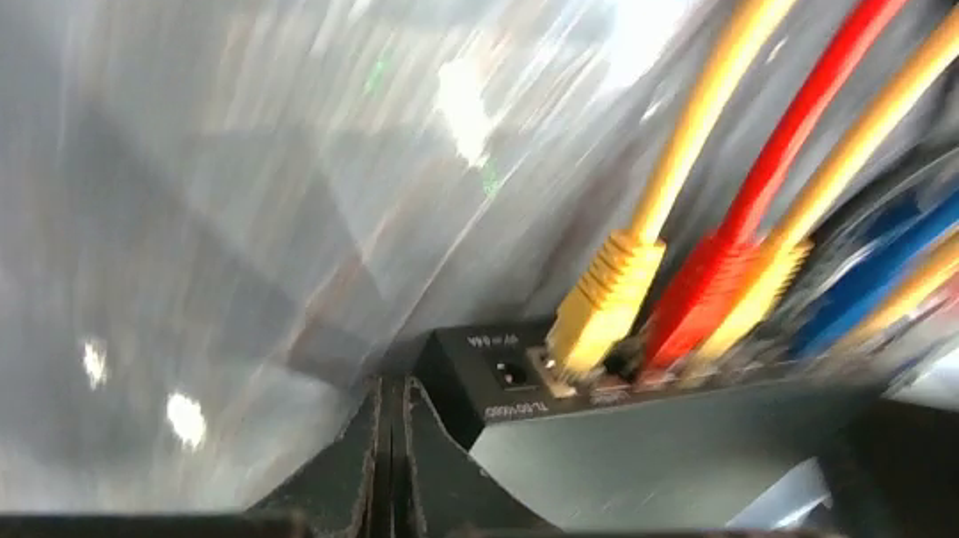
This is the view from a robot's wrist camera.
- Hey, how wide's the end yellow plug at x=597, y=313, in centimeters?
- Best guess: 1.4 centimeters.
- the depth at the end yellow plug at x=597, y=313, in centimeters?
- The end yellow plug at x=597, y=313 sits about 14.3 centimeters away.
